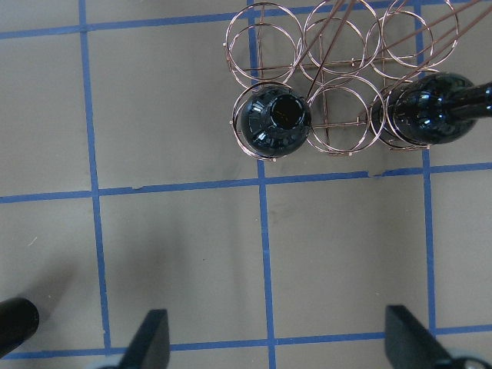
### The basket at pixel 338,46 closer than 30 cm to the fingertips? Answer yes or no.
No

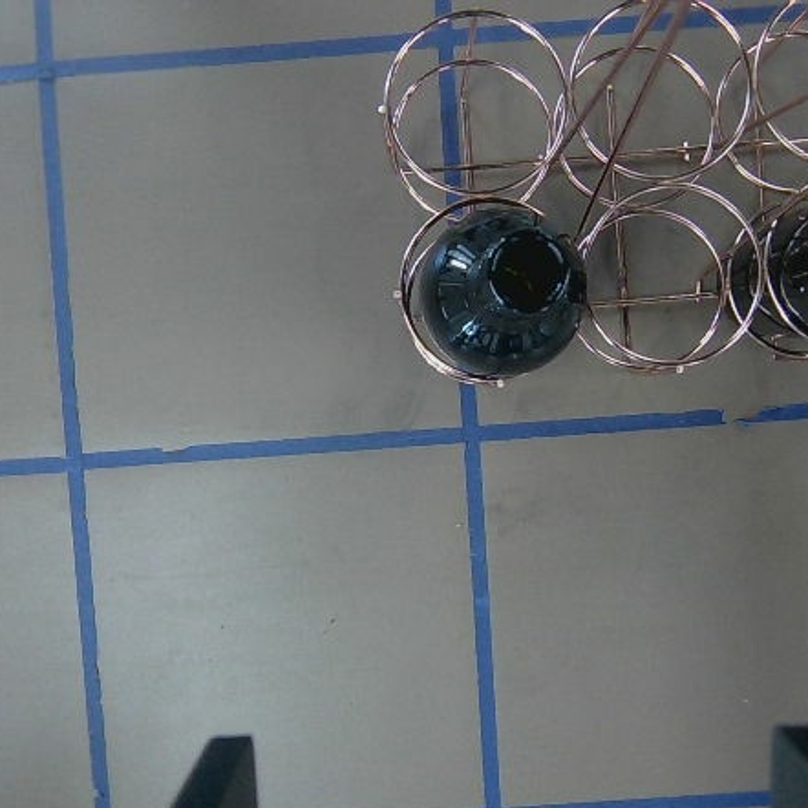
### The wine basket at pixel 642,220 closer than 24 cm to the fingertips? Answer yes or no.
No

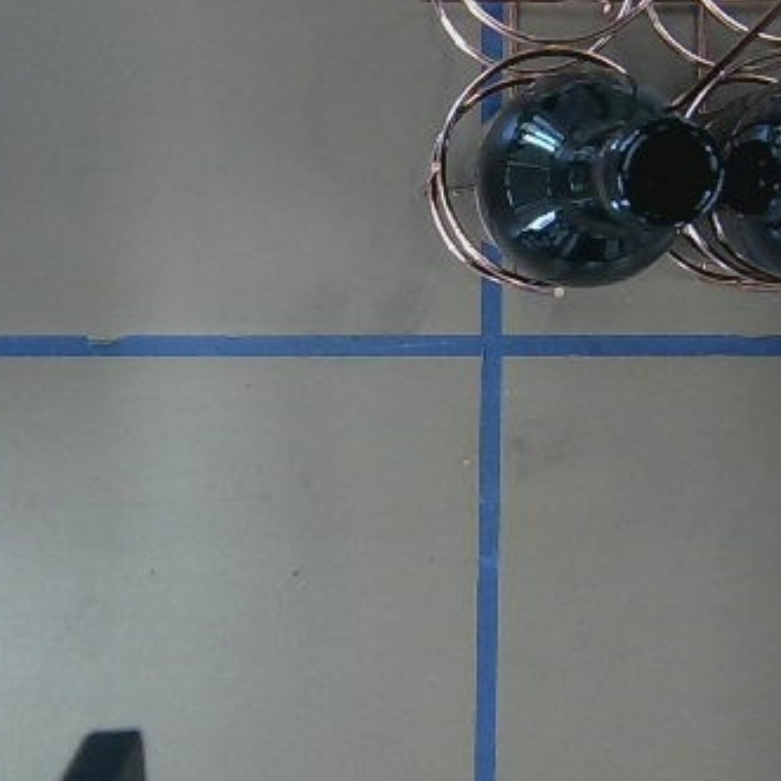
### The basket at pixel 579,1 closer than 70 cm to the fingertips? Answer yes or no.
Yes

